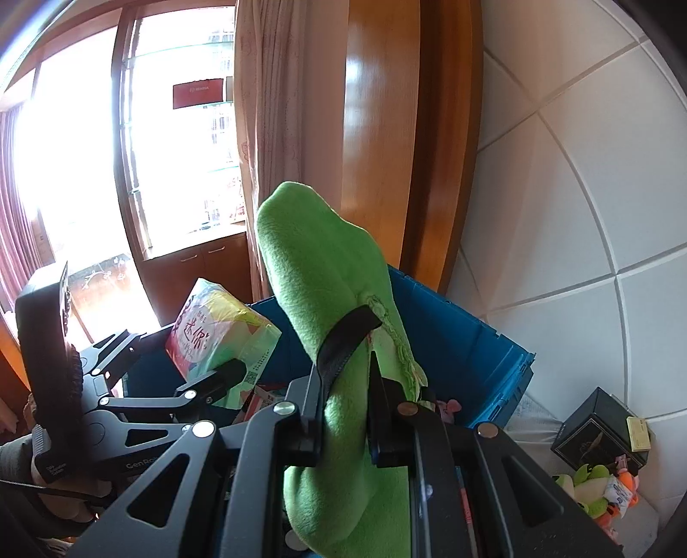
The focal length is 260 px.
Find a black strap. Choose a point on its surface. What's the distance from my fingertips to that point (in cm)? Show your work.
Where the fingertips would meet: at (345, 363), depth ≈ 12.9 cm
Black strap: at (349, 332), depth ≈ 10.2 cm
Forward = object depth − fingertip depth = 10.2 − 12.9 = -2.7 cm
Right of the fingertips ≈ 0.1 cm
Down from the fingertips ≈ -2.0 cm
Straight-line distance = √(forward² + right² + down²) = √((-2.7)² + 0.1² + (-2.0)²) = 3.4 cm
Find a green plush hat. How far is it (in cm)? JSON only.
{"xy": [349, 508], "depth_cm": 7.1}
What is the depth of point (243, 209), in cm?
153.5
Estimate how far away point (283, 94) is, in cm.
104.5
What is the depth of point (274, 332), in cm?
17.7
